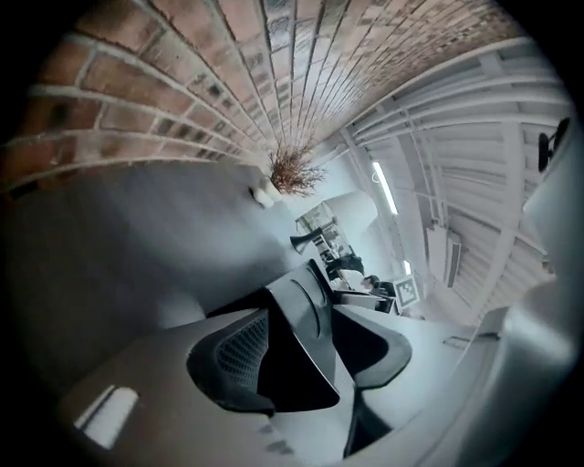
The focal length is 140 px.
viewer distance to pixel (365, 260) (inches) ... 148.6
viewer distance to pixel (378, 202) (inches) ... 123.4
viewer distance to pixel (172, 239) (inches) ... 5.1
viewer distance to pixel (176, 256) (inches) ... 4.9
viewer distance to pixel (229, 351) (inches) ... 2.0
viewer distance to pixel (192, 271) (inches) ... 5.3
